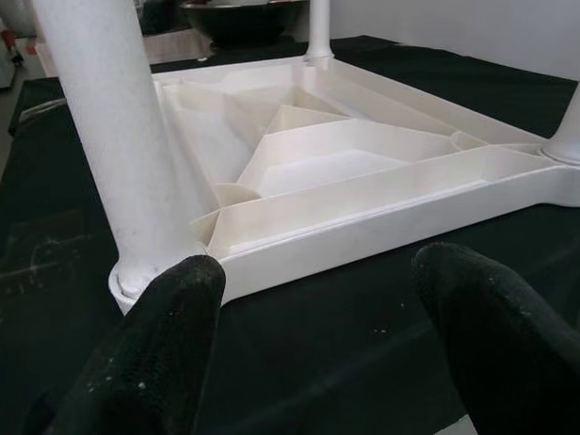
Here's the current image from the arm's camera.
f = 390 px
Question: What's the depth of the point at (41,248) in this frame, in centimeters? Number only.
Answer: 28.7

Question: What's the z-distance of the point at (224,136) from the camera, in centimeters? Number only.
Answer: 40.4

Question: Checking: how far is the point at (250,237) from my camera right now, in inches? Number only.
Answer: 9.3

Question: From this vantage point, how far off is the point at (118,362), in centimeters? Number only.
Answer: 6.1

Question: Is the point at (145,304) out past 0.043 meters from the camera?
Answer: yes

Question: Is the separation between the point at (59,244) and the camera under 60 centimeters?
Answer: yes

